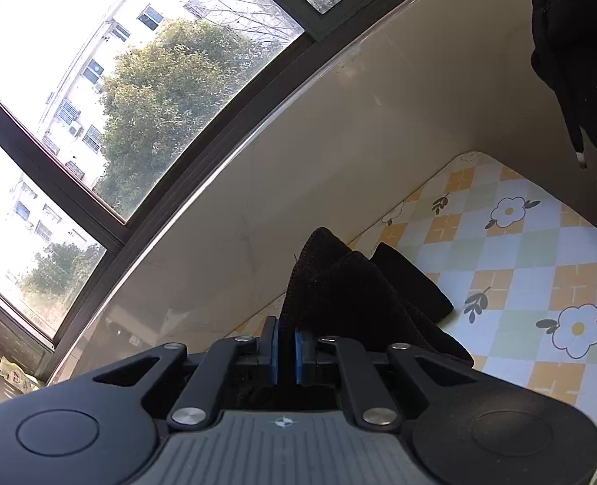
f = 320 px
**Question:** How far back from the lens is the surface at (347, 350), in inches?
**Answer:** approximately 3.5 inches

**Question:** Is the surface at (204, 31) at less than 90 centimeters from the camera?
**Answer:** yes

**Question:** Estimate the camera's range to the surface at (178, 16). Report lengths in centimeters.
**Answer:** approximately 51.1 centimeters

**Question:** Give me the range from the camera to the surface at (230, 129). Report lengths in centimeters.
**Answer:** approximately 60.3 centimeters

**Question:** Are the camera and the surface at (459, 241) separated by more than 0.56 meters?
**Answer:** no

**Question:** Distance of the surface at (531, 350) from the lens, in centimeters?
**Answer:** approximately 22.8 centimeters

